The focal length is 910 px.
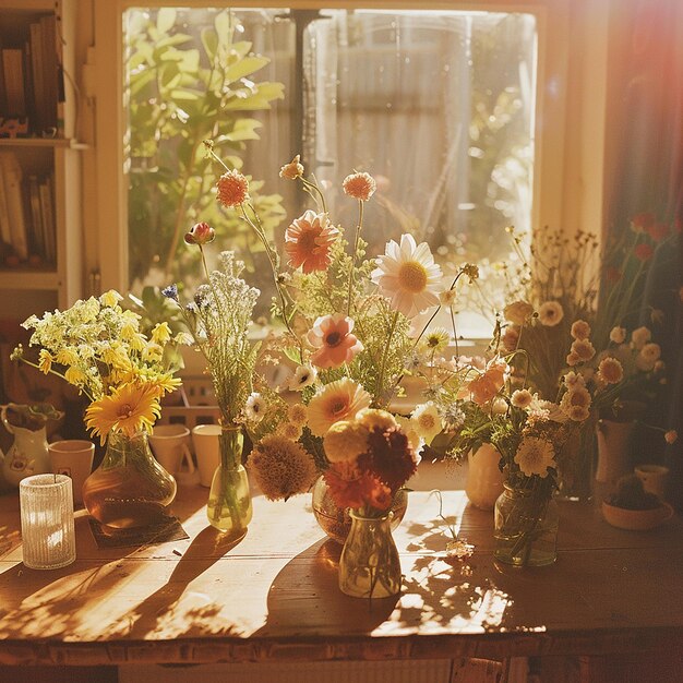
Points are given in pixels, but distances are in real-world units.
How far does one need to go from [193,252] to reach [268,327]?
28 cm

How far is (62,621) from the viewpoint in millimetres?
1401

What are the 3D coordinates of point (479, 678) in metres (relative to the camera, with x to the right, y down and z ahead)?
(0.23, 0.57, 1.54)

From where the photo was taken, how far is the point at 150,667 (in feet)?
6.72

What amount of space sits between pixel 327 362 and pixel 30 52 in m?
1.19

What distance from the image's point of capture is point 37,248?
7.13ft

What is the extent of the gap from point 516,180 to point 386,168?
35cm

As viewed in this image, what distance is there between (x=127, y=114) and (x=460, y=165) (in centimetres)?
86

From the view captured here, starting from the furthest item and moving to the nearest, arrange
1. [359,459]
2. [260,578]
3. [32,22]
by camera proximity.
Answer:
[32,22] → [260,578] → [359,459]

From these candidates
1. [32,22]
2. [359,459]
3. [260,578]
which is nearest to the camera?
[359,459]

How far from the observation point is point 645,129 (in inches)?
81.0

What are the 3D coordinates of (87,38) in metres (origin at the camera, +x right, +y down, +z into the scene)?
(-0.62, -0.75, 2.24)

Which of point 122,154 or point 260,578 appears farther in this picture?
point 122,154

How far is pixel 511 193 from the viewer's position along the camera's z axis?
7.90 ft

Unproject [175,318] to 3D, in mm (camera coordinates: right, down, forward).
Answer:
(-419, -59, 2287)

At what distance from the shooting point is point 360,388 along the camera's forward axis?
56.7 inches

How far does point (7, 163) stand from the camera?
2109 millimetres

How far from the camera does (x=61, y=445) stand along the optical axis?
6.38 ft

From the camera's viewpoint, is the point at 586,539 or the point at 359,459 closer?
the point at 359,459

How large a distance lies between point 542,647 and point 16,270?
1.45m

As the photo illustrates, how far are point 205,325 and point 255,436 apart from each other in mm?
233

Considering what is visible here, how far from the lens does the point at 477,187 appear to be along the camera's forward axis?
238 centimetres

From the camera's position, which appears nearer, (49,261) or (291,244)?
(291,244)
